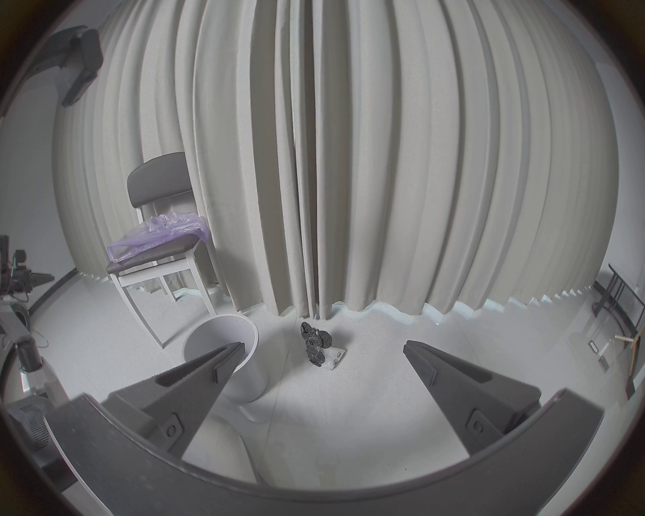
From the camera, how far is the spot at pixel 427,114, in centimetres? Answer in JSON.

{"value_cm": 39.9}

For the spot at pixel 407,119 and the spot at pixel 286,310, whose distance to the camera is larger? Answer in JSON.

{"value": "spot at pixel 286,310"}

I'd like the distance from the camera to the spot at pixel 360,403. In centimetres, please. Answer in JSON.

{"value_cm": 45.2}

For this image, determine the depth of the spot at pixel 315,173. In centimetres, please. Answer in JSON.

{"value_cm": 51.5}

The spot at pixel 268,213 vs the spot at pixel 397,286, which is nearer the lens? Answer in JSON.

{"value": "spot at pixel 268,213"}

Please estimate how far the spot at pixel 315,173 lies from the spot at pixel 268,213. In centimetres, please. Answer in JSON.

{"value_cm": 21.6}

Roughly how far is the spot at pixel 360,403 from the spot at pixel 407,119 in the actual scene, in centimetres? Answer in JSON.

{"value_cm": 94.3}

